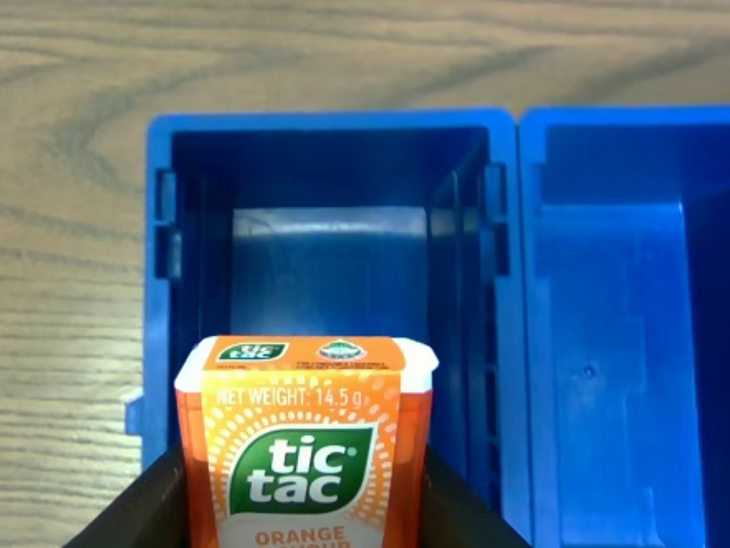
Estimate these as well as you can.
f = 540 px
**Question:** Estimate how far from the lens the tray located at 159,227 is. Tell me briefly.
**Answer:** Roughly 5.4 in.

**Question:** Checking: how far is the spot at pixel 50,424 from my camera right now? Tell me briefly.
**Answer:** Approximately 8.1 in.

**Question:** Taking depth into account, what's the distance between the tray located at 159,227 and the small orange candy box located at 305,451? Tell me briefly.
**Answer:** Looks like 3.4 in.

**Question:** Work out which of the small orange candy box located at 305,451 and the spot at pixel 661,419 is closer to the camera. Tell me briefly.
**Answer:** The small orange candy box located at 305,451 is nearer the lens.

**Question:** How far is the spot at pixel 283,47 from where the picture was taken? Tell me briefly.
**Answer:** Estimated at 9.1 in.

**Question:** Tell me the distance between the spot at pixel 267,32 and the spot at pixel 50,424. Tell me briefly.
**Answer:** Looks like 7.5 in.

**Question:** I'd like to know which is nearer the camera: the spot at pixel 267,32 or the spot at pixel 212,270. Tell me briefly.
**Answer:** That's the spot at pixel 212,270.

